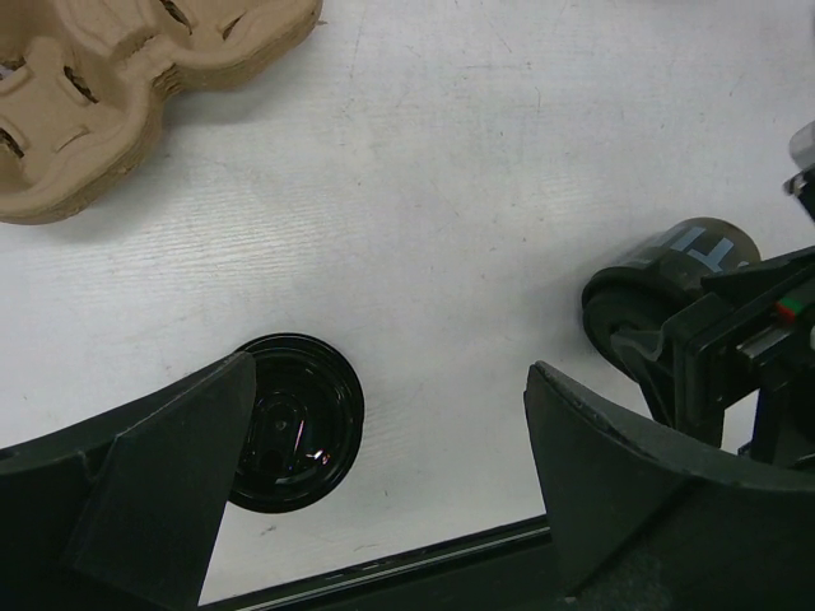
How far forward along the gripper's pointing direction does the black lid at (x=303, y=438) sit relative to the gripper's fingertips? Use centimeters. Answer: about 4.2 cm
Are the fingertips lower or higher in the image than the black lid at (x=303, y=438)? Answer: higher
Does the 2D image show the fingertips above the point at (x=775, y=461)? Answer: yes
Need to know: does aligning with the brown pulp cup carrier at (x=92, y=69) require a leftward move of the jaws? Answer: yes
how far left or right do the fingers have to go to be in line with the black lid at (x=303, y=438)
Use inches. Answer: left: 2.1 in
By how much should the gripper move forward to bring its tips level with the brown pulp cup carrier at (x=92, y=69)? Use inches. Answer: about 6.2 in
